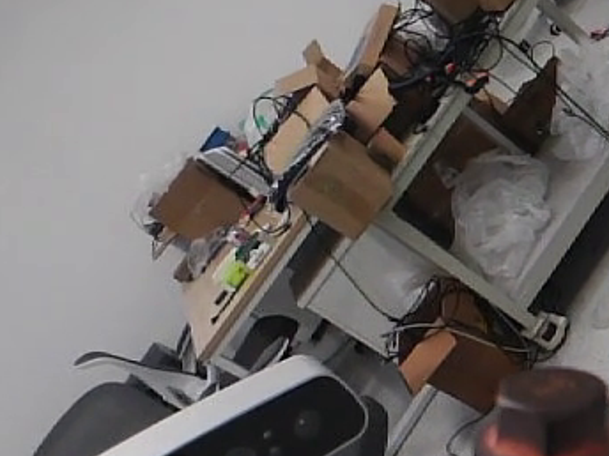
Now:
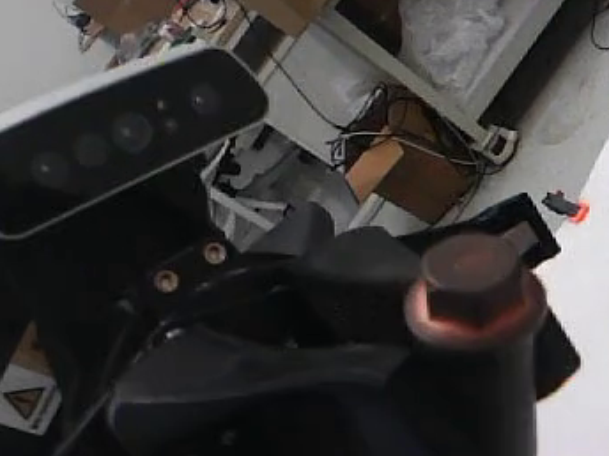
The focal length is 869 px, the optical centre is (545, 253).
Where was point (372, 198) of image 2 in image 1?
[426, 389]
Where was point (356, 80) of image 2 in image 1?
[411, 273]
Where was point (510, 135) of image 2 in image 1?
[560, 321]
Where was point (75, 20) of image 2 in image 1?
[149, 228]
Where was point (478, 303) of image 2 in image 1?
moved
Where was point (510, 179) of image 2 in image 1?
[562, 365]
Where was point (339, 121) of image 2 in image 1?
[394, 313]
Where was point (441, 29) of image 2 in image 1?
[491, 223]
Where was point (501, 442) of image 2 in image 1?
moved
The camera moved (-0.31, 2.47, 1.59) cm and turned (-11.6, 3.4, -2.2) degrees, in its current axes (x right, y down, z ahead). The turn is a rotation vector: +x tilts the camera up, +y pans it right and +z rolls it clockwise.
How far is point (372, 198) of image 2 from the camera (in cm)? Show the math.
Match in image 1: (426, 389)
Lens distortion: small
Without the rotation = (426, 389) rotated by (11.6, -3.4, 2.2) degrees = (373, 207)
Disparity in y = 207 - 198 = 9 px, too small to triangulate
Depth ≈ 253.4 cm
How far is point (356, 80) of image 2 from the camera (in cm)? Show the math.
Match in image 1: (411, 273)
Lens distortion: small
Without the rotation = (411, 273) rotated by (11.6, -3.4, 2.2) degrees = (358, 88)
Disparity in y = 88 - 80 = 8 px, too small to triangulate
Depth ≈ 241.5 cm
